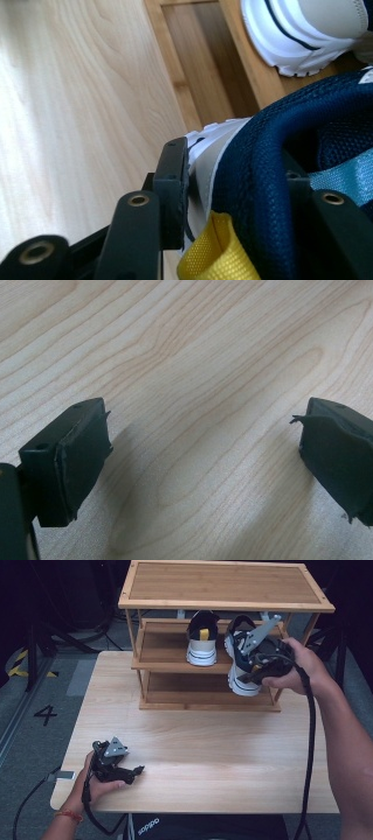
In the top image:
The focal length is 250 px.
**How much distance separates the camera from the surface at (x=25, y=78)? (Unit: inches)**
13.0 inches.

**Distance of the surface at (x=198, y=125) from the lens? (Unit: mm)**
Maybe 368 millimetres.

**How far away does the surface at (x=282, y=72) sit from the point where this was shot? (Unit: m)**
The surface at (x=282, y=72) sits about 0.189 metres away.

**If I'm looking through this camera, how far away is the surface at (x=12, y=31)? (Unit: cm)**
Looks like 33.8 centimetres.

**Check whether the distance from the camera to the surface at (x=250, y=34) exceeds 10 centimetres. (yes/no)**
Yes

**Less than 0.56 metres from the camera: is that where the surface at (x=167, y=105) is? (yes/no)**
Yes

